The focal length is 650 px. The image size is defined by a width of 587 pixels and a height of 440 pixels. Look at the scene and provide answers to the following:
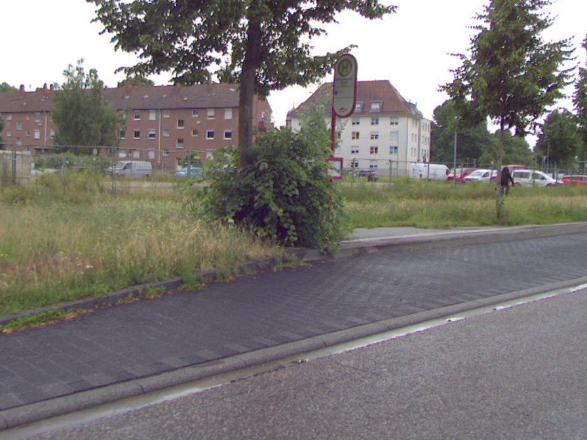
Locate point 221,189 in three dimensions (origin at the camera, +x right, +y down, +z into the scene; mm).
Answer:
(-1261, -508, 11233)

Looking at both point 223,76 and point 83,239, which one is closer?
point 83,239

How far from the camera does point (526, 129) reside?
64.4 feet

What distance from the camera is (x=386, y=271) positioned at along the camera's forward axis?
980 centimetres

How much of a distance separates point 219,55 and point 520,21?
1017 centimetres

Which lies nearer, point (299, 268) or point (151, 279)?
point (151, 279)

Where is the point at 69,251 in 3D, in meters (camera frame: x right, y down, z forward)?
(-2.70, 0.38, 7.58)

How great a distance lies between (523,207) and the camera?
21.8 meters

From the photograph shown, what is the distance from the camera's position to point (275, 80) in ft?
40.1

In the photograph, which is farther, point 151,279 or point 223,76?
point 223,76

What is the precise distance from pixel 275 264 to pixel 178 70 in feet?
12.1

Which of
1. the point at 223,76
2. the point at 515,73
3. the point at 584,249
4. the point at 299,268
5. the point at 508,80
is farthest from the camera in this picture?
the point at 508,80

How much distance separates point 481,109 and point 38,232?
15.5 metres

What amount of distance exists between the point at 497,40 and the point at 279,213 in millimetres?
10411

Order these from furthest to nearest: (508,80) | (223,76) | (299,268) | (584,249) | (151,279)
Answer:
(508,80)
(584,249)
(223,76)
(299,268)
(151,279)

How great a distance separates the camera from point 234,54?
11.3 meters

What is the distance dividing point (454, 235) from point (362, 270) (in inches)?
191

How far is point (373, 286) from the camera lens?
8612 millimetres

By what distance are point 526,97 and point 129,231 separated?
1301 centimetres

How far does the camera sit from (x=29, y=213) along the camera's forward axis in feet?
33.3

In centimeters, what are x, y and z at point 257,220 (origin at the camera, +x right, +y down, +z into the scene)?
(-62, 1, 1087)

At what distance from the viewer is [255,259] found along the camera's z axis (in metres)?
9.18

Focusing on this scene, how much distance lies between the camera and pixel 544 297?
348 inches
